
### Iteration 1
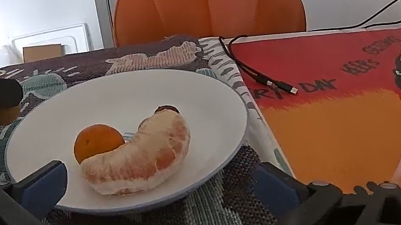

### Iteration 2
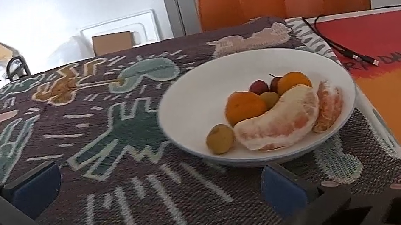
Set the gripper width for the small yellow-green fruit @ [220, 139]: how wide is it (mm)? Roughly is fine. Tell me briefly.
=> Approximately 27 mm.
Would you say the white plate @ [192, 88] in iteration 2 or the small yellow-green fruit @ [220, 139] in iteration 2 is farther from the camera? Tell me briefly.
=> The white plate is more distant.
